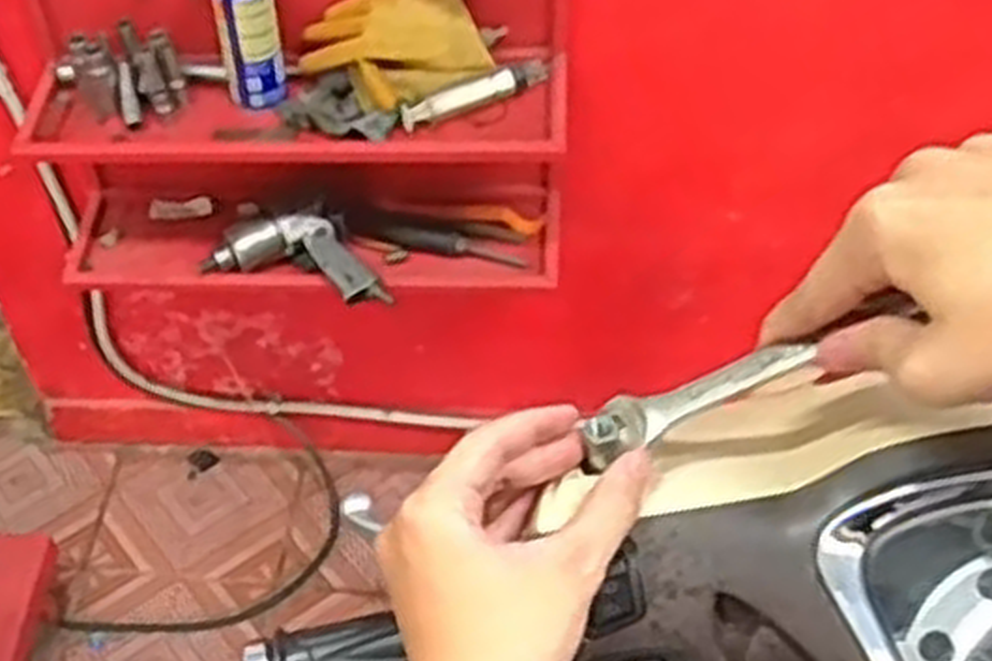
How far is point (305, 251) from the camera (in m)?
1.421
